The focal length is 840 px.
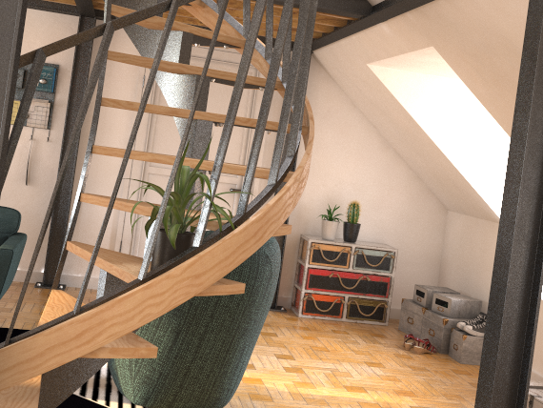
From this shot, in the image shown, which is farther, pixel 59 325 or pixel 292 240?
pixel 292 240

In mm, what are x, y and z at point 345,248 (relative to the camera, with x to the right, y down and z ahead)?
(656, 390, 7520)

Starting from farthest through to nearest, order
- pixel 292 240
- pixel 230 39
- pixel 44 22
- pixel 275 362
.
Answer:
1. pixel 292 240
2. pixel 44 22
3. pixel 275 362
4. pixel 230 39

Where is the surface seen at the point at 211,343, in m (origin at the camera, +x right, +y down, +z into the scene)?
(-0.30, 0.71, 4.38)

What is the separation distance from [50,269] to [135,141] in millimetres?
1317

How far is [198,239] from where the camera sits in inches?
128

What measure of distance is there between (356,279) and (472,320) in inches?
47.4

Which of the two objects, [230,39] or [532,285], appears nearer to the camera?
[532,285]

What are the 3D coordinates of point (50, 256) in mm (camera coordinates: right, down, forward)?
(-1909, 451, 7389)

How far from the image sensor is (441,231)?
808 centimetres

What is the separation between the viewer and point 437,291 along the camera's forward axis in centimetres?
724

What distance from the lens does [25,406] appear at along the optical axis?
9.92ft

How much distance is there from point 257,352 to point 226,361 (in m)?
1.62

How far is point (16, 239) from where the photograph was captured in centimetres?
582

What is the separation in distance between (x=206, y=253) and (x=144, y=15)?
905 millimetres

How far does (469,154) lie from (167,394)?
11.2ft

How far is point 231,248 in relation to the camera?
3.28 m

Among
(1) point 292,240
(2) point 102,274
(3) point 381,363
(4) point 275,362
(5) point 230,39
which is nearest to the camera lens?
(2) point 102,274

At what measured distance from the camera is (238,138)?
7.66 meters

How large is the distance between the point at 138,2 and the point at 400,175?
13.2 ft

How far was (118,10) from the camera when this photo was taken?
4077mm

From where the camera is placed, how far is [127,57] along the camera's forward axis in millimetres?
4071

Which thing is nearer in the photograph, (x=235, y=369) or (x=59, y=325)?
(x=59, y=325)
